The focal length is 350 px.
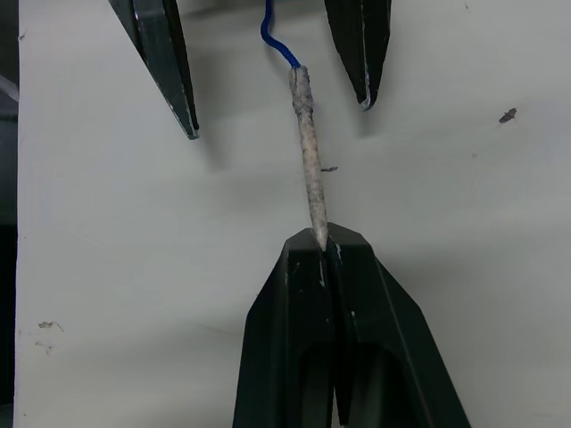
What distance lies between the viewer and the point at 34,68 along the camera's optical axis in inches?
5.14

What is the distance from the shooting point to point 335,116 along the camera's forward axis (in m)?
0.116

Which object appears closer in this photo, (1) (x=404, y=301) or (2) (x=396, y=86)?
(1) (x=404, y=301)

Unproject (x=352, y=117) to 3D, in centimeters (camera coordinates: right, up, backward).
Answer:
(2.2, 3.1, -11.6)

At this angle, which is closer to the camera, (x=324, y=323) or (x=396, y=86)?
(x=324, y=323)

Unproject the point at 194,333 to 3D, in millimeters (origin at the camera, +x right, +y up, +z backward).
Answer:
(-26, -34, -98)

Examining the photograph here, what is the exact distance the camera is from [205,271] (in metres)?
0.104

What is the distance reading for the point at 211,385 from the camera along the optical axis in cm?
9.3

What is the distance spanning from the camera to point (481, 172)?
10.8cm

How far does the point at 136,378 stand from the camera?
0.314 feet

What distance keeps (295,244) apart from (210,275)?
36 millimetres

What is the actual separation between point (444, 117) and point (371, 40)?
3.8 cm

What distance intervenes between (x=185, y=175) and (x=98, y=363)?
0.061 meters

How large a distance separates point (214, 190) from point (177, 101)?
0.029 meters

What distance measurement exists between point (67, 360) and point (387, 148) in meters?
0.115

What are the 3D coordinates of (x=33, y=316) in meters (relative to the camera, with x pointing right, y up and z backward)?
(-0.075, -0.031, -0.103)

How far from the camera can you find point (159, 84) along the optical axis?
9.7 cm

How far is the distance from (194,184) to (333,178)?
0.045m

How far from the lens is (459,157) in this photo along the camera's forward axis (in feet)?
0.361

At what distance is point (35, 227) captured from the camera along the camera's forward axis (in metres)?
0.111
